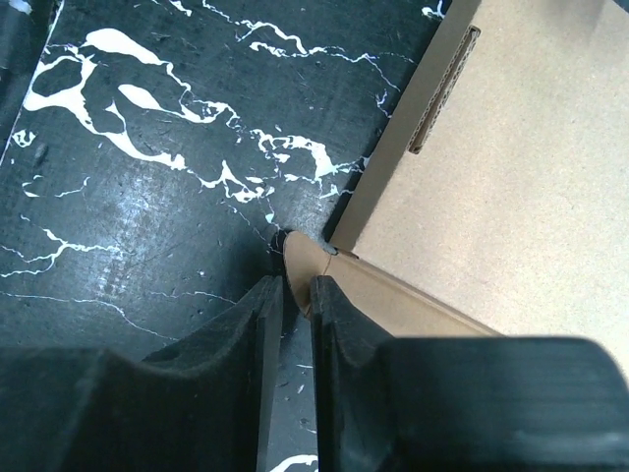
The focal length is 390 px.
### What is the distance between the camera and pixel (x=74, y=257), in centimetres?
about 14.3 centimetres

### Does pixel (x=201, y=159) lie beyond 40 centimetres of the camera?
no

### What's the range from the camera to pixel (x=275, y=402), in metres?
about 0.162 metres

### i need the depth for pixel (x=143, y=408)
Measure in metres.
about 0.045 metres

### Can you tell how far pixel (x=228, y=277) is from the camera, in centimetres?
about 15.4 centimetres

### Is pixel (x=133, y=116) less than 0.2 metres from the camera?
yes

